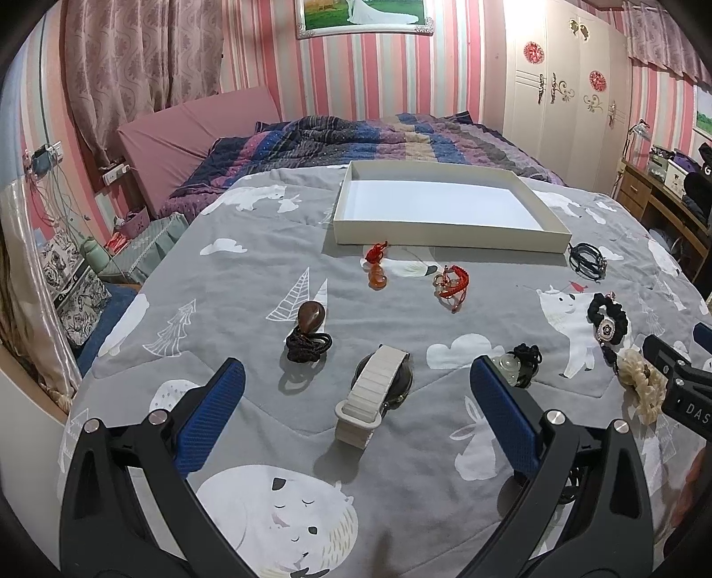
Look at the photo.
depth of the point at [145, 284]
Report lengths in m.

0.30 m

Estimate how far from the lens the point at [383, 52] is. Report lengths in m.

1.98 m

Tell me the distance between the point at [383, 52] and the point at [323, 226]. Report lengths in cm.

274 cm

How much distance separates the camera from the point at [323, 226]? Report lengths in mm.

371 mm

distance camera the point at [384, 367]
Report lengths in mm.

175 mm

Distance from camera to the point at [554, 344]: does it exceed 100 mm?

Yes

